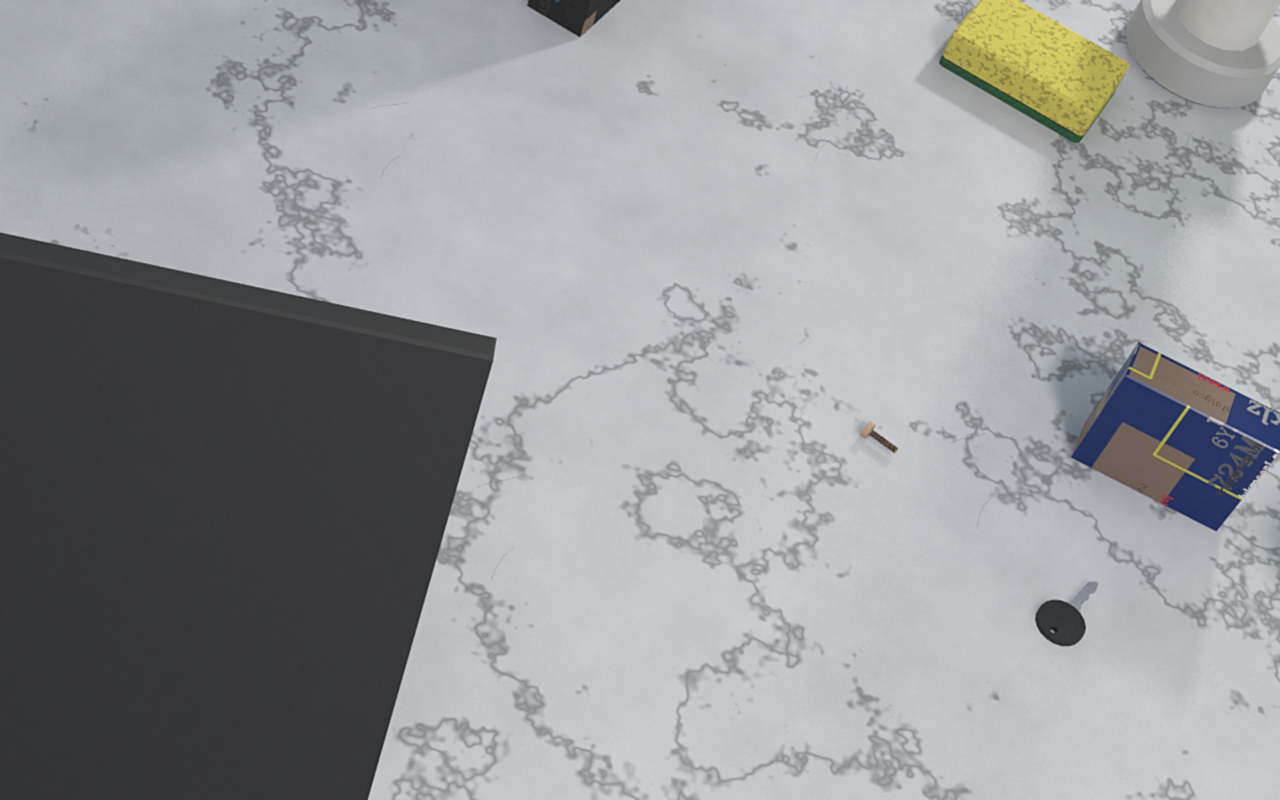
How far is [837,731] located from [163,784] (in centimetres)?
37.2

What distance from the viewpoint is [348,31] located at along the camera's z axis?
3.888 ft

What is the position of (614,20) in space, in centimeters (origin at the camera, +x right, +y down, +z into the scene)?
(-1.6, -23.6, 124.9)

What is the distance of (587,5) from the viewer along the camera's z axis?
121.1 cm

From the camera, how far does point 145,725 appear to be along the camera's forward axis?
0.666 m

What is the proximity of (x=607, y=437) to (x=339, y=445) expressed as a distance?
0.500 meters

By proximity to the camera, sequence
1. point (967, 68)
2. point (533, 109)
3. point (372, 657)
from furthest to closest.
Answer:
1. point (967, 68)
2. point (533, 109)
3. point (372, 657)

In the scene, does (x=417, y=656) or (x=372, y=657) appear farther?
(x=417, y=656)

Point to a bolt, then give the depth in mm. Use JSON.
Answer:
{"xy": [876, 436], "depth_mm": 1077}

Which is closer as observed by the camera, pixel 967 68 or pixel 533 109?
pixel 533 109

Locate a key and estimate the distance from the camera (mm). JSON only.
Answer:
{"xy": [1064, 618], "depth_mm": 1033}

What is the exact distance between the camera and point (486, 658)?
93.9 centimetres

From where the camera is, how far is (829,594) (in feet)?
3.315

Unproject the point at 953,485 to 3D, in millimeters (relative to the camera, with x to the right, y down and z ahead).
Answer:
(168, 46, 1076)

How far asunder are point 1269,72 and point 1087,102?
0.150 meters

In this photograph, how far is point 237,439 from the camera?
545 millimetres

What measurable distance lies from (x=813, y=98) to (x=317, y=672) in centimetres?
70.5

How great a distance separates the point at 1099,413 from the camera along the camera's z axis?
1080 mm

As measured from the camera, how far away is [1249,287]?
1.234m
